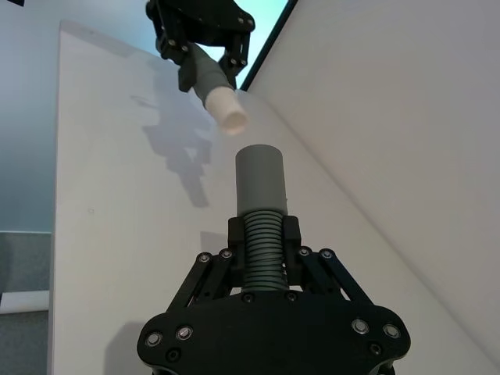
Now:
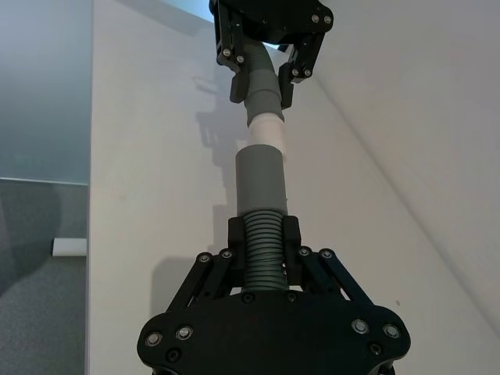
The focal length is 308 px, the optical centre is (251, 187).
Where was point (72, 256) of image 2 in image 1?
[24, 312]
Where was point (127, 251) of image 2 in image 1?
[103, 258]
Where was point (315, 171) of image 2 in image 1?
hidden
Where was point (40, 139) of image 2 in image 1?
out of view
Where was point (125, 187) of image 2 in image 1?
[98, 200]
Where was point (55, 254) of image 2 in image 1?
[4, 310]
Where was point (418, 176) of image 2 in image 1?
[379, 193]
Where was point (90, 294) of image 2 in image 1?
[63, 300]
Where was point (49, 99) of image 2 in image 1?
[7, 142]
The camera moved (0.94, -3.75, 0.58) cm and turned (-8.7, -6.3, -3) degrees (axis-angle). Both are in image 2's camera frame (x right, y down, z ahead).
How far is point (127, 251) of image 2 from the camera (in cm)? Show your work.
Same point in image 1: (103, 258)
Lens distortion: small
Corrected for the turn = (103, 258) rotated by (8.7, 6.3, 3) degrees = (143, 202)
Shift in y = 202 - 251 = -49 px
Pixels from centre = 202 - 187 = 15 px
Depth = (focal length * move down - pixels from centre * move ahead) / shift = (308 * (-3.75) - 15 * 0.58) / (-49) = (-1155 - 8.7) / (-49) = -1163.7 / (-49) = 23.7 cm
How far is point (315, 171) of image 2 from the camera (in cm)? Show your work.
Same point in image 1: hidden, so can't triangulate
Depth by eye ~ 45.2 cm
